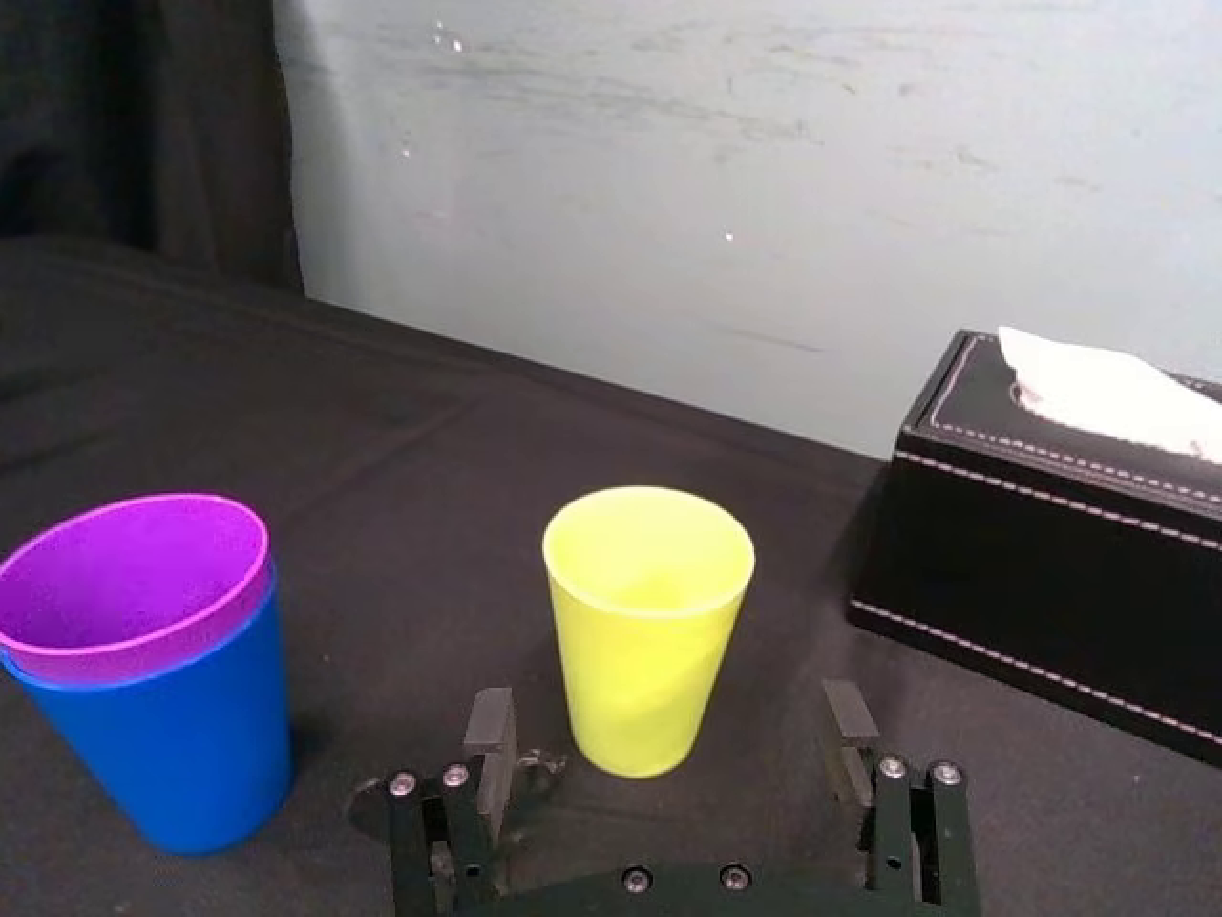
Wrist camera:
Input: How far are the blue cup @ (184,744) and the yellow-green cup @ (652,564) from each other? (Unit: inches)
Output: 5.7 inches
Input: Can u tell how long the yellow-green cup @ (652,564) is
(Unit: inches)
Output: 3.6 inches
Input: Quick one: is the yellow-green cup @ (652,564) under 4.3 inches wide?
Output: yes
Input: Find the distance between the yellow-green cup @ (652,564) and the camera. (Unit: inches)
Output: 10.2 inches
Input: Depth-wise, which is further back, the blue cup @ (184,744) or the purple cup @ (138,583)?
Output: the purple cup
